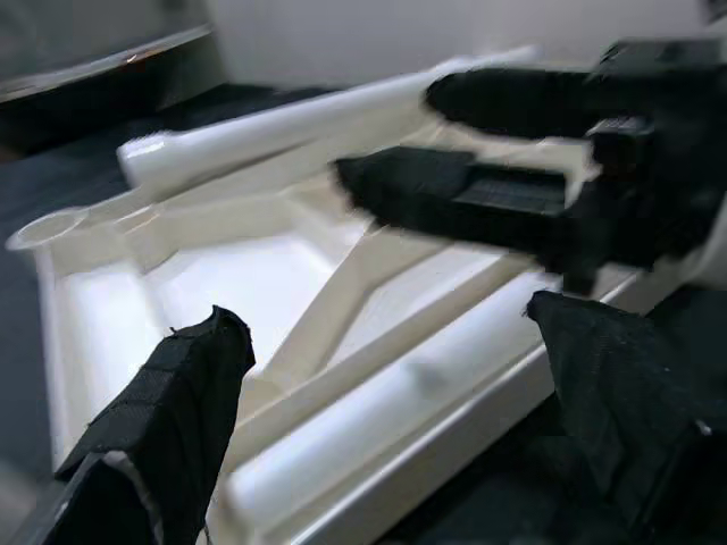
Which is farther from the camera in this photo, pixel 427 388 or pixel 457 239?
pixel 427 388

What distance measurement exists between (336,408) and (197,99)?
0.684 metres

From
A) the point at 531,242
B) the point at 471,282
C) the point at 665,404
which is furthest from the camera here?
the point at 471,282

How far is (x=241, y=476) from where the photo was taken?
155 mm

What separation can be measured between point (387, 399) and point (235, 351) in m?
0.086

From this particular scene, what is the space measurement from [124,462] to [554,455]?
15.2 centimetres

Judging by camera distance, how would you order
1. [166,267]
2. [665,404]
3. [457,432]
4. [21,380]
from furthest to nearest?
[166,267], [21,380], [457,432], [665,404]

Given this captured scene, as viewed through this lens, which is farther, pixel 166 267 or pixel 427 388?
pixel 166 267

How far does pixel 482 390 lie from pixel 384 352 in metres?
0.040

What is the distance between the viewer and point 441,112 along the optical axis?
0.192 m

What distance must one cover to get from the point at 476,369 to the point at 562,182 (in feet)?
0.270

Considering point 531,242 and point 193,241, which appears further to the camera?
point 193,241

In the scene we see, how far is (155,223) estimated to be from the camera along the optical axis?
32.4 centimetres

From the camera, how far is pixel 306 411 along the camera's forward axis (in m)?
0.174

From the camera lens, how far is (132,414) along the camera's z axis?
0.210 feet

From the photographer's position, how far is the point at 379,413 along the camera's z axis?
0.167 metres

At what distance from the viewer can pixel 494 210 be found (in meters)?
0.119

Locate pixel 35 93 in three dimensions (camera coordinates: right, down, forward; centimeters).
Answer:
(-44.6, -23.9, 61.8)

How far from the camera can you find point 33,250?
0.315m

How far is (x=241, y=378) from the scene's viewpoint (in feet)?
0.324

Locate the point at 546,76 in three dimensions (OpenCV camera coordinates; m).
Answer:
(0.062, -0.068, 0.161)

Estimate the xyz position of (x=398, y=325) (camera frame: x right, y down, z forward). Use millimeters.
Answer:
(12, 22, 189)
